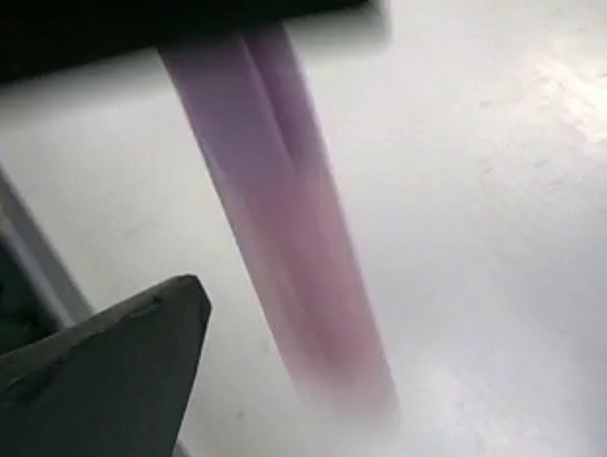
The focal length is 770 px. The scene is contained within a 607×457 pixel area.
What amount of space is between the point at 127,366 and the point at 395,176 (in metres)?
0.28

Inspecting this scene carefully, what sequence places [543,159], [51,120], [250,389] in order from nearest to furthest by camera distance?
[543,159] → [250,389] → [51,120]

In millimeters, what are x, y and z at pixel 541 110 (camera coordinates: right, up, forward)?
(110, 55, 342)

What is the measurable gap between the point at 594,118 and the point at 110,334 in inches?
10.50

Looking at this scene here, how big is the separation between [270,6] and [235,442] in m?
0.35

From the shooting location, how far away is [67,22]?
12.1cm

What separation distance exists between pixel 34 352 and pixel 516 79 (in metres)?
0.29

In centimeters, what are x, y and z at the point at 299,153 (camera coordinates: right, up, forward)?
(0.0, 1.6, 16.3)

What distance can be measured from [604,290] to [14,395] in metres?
0.27

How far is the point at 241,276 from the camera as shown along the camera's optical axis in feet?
1.47

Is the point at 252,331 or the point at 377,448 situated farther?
the point at 252,331

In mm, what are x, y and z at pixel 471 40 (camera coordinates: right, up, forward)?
(83, 94, 370)

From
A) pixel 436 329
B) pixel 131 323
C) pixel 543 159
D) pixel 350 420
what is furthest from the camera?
pixel 350 420

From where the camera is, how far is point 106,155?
53.6cm

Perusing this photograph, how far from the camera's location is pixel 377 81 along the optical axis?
1.321ft

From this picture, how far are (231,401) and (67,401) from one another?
34.4 cm

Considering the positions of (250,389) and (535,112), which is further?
(250,389)

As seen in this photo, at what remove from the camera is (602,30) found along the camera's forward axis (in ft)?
1.07

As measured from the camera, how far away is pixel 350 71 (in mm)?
415

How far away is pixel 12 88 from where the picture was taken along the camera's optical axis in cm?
12.2

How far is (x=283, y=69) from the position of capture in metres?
0.15

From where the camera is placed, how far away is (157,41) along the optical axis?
12.3cm

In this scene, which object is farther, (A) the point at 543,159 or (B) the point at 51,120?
(B) the point at 51,120
